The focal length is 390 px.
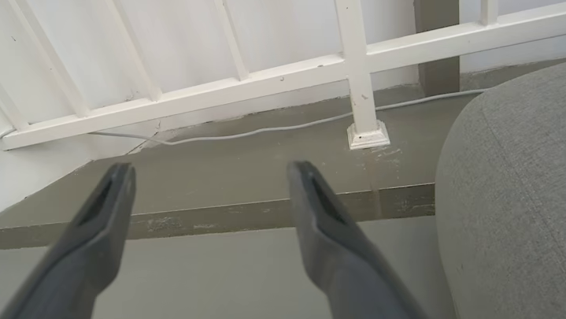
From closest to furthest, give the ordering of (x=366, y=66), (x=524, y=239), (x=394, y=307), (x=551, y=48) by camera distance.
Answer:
(x=394, y=307), (x=524, y=239), (x=366, y=66), (x=551, y=48)

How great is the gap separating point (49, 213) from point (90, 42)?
45.0 cm

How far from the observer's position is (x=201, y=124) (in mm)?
1021

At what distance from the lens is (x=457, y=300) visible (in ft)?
1.421

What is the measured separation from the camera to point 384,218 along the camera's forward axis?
0.713m

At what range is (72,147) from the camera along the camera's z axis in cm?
96.9

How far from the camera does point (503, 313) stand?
0.302 metres

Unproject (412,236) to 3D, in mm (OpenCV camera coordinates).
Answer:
(201, 123, 681)

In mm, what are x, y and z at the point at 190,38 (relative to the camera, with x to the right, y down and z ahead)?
(-224, -296, 918)

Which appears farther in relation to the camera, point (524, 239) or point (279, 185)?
point (279, 185)

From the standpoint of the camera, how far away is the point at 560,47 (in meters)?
0.851

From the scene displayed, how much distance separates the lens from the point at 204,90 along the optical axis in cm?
73.5

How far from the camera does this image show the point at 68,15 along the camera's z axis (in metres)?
0.875

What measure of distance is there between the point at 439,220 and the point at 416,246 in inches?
7.37

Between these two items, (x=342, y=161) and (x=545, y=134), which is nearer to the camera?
(x=545, y=134)

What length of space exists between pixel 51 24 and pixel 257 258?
30.37 inches

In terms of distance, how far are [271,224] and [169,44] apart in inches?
20.31

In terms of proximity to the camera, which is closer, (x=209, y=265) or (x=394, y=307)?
(x=394, y=307)

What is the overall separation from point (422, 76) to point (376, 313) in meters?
0.872

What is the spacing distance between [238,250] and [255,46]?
19.01 inches

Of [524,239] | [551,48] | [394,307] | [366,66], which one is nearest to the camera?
[394,307]

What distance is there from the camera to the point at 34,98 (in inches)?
33.56

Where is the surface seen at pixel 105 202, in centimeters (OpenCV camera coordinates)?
(-4.2, 1.1, 8.7)
